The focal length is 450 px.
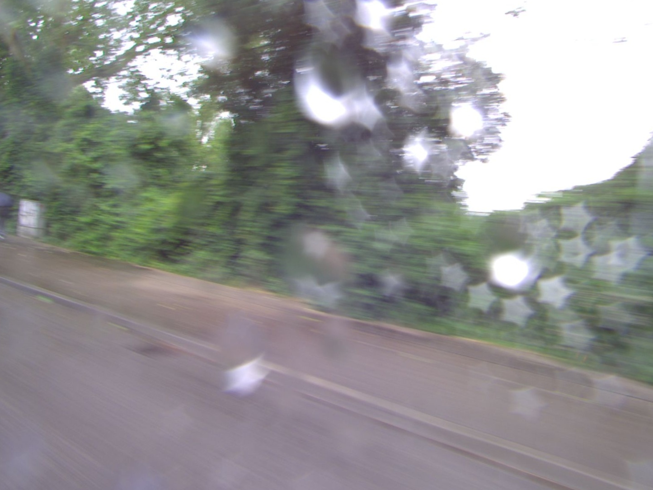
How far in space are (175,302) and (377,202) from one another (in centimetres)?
442

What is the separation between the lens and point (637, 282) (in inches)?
247

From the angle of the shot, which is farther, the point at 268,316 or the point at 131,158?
the point at 131,158

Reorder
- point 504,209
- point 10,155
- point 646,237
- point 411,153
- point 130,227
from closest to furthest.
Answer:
point 646,237 < point 504,209 < point 411,153 < point 130,227 < point 10,155

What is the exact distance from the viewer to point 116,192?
15.7 meters

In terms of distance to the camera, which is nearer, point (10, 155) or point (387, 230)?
point (387, 230)

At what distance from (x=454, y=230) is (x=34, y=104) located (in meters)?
18.7

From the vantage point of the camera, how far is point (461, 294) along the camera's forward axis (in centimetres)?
884

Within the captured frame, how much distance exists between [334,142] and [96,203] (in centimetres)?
971

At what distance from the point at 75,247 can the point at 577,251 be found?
612 inches

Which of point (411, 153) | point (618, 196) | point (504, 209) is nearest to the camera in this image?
point (618, 196)

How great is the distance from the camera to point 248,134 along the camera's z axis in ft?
41.7

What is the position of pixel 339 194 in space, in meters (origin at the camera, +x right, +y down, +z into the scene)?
(0.32, -1.11, 10.33)

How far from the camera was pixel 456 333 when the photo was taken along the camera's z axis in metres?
8.01

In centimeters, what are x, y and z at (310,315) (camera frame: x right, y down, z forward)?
(-28, 130, 856)

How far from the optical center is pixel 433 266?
826 cm

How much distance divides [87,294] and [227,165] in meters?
5.20

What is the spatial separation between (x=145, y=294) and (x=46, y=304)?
1554 millimetres

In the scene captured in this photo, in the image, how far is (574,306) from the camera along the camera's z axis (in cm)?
682

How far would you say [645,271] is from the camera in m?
6.27

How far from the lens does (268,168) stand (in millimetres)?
11782

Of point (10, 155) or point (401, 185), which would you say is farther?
point (10, 155)

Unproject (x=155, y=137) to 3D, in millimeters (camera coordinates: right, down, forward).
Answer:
(-6252, -3805, 17159)
